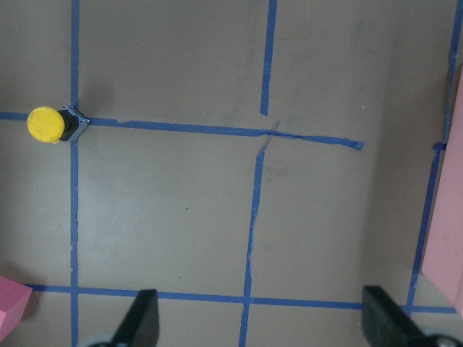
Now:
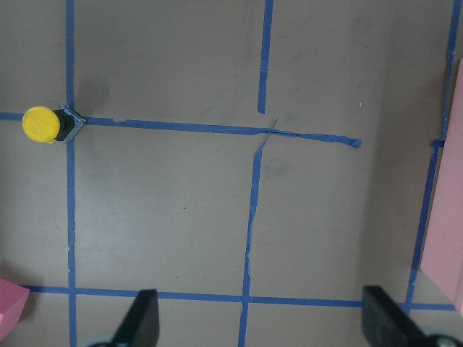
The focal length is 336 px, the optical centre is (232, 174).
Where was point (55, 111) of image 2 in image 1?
[59, 112]
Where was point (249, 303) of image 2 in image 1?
[251, 304]
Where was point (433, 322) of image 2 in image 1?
[434, 325]
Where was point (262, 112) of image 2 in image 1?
[265, 114]
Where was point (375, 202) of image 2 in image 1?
[376, 205]
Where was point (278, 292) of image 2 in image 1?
[280, 293]
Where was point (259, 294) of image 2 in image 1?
[260, 295]
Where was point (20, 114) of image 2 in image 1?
[25, 114]
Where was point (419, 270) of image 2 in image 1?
[421, 273]
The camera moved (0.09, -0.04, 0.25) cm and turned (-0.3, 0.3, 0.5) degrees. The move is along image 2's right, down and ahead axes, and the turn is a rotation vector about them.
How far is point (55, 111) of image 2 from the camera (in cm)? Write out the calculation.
Same point in image 1: (59, 112)
Lens distortion: small
Corrected for the turn = (59, 112) rotated by (0.3, -0.3, -0.5) degrees = (56, 112)
Disparity in x = 56 − 55 = 1 px, too small to triangulate
Estimated depth ≈ 36.7 cm
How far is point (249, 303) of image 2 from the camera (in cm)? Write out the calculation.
Same point in image 1: (251, 304)
Lens distortion: small
Corrected for the turn = (251, 304) rotated by (0.3, -0.3, -0.5) degrees = (250, 302)
Disparity in x = 250 − 249 = 1 px, too small to triangulate
Estimated depth ≈ 47.9 cm
